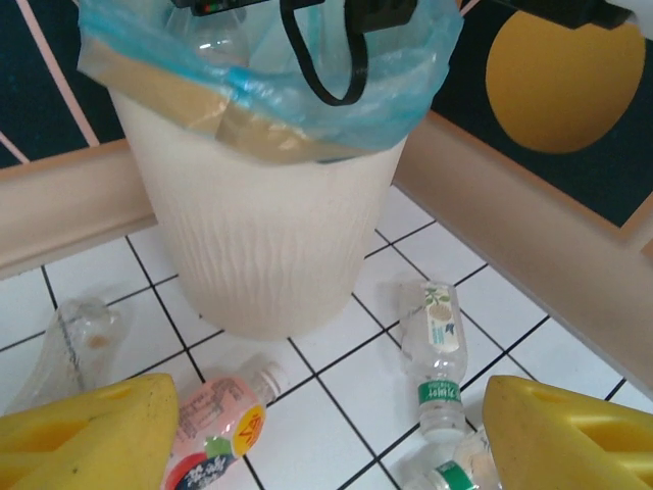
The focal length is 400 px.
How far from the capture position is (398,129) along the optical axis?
262 mm

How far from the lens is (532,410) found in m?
0.073

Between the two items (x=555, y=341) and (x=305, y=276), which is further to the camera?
(x=555, y=341)

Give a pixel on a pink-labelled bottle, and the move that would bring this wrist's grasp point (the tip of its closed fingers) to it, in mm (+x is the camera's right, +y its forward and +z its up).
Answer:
(214,434), offset (-89, 225, -114)

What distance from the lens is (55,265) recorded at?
19.27 inches

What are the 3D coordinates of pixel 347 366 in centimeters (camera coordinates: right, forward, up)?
(2.5, 43.5, -12.9)

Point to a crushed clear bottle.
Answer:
(71,342)

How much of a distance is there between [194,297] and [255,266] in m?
0.124

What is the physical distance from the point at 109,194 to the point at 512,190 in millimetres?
548

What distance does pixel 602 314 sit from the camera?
520 millimetres

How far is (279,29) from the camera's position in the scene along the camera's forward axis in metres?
0.424

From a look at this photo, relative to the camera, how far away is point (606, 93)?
0.429 m

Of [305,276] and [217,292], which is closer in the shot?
[305,276]

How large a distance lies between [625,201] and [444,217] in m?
0.269

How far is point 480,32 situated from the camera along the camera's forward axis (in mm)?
516

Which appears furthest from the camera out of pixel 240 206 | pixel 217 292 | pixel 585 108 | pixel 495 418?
pixel 585 108

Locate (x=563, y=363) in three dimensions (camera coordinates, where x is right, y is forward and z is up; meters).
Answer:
(0.276, 0.462, -0.135)

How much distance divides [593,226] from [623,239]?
3.5 cm

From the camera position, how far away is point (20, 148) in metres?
0.432

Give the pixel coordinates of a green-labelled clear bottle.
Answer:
(437,362)
